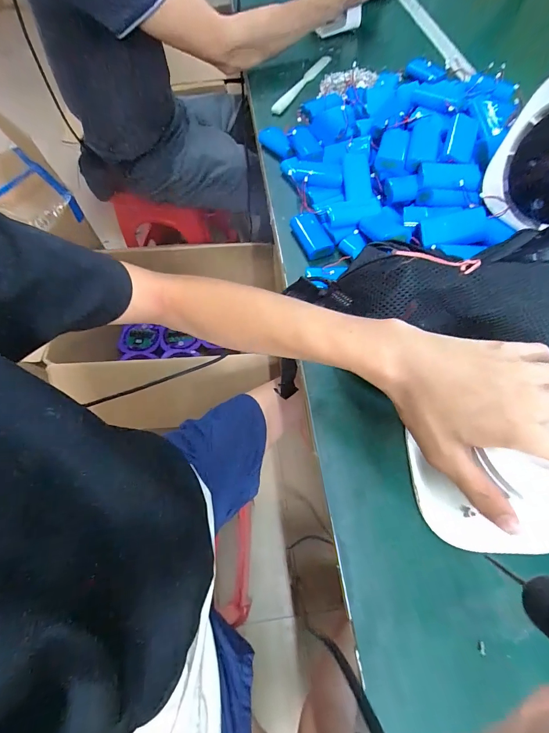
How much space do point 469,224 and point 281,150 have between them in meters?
0.324

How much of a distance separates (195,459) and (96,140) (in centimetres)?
85.7

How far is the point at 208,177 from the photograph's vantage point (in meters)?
0.913

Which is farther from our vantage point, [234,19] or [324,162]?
[234,19]

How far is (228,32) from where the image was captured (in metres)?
0.652

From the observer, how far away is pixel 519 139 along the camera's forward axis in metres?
0.354

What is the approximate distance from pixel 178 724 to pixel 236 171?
3.481 feet

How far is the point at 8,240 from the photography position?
0.222 m

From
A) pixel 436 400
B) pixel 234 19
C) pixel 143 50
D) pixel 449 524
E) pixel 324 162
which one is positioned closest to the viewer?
pixel 436 400

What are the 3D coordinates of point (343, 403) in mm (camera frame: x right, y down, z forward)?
(74, 39, 369)

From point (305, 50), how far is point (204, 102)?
45.2 centimetres

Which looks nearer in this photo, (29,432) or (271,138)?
(29,432)

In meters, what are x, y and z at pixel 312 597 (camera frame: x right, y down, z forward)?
(0.096, 0.577, 0.861)

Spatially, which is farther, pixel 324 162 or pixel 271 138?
pixel 271 138

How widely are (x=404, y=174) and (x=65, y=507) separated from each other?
1.692ft

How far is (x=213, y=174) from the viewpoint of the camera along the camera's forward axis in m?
0.908

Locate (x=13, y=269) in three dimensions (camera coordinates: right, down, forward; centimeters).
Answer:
(-16.9, -6.3, 22.3)

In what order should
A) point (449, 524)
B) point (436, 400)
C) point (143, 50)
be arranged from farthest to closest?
point (143, 50)
point (449, 524)
point (436, 400)

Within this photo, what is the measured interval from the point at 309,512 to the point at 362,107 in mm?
896

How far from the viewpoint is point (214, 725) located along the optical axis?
0.447m

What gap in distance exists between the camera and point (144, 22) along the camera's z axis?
22.40 inches

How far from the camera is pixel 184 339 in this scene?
1179 mm

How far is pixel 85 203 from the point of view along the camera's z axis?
1.043m
